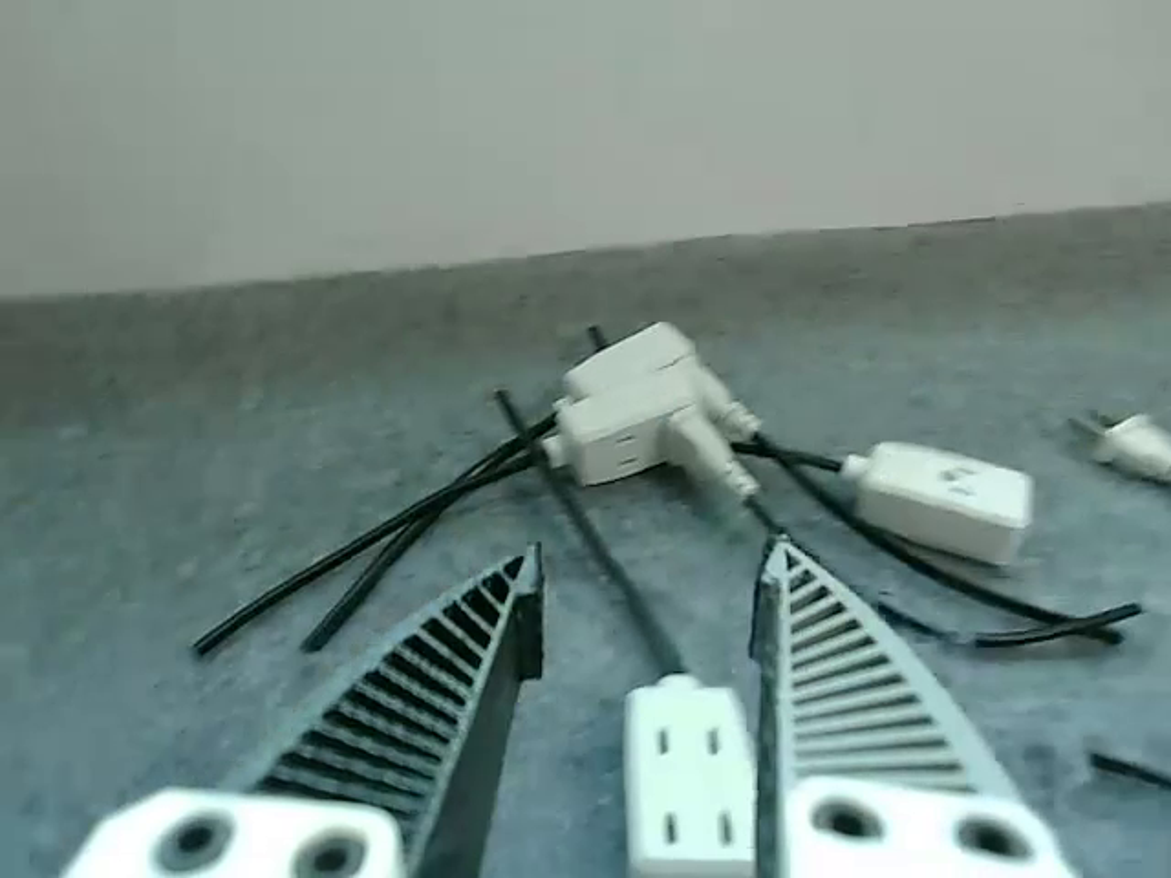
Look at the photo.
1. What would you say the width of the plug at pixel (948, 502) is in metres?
0.037 metres
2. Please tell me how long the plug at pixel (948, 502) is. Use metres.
0.069 metres
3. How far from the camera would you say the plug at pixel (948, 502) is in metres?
0.297 metres
